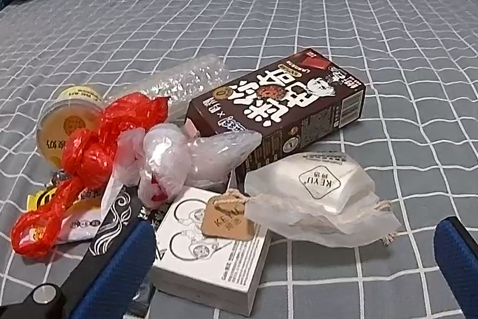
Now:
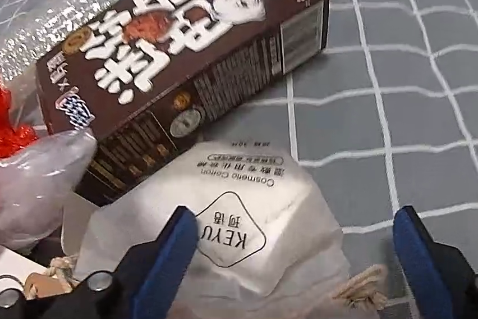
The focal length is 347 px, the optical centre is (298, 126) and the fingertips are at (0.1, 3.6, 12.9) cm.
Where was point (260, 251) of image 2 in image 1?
[337, 189]
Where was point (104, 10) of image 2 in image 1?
[235, 80]
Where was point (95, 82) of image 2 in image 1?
[245, 115]
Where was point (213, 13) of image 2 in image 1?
[307, 90]
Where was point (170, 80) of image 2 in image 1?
[290, 118]
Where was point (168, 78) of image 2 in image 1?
[289, 117]
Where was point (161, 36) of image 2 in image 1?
[280, 98]
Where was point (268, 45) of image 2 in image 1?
[335, 110]
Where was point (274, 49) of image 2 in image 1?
[337, 112]
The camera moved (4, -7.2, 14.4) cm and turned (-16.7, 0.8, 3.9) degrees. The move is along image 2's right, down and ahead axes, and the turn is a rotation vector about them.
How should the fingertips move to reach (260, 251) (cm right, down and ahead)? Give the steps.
Same point in image 1: (337, 189)
Lens distortion: small
Without the rotation = (337, 189) rotated by (16.7, -0.8, -3.9) degrees = (332, 84)
Shift in y = 84 - 251 = -167 px
Pixels from centre = 84 - 126 = -42 px
Depth = (focal length * move down - pixels from centre * move ahead) / shift = (347 * (-7.2) - (-42) * 14.4) / (-167) = (-2498.4 - (-604.8)) / (-167) = -1893.6 / (-167) = 11.3 cm
Right of the camera ≈ -1.3 cm
Down from the camera ≈ 4.3 cm
Offset = (right, down, depth) - fingertips = (-1.3, 4.3, 11.3) - (0.1, 3.6, 12.9) = (-1.4, 0.7, -1.6) cm
Is that point where the fingertips would close? yes
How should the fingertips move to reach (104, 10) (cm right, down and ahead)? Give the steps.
Same point in image 1: (235, 80)
Lens distortion: too large to triangulate
Depth ≈ 17.1 cm
Right of the camera ≈ -11.3 cm
Down from the camera ≈ -6.8 cm
Offset = (right, down, depth) - fingertips = (-11.3, -6.8, 17.1) - (0.1, 3.6, 12.9) = (-11.4, -10.4, 4.2) cm
Is that point where the fingertips would close? no
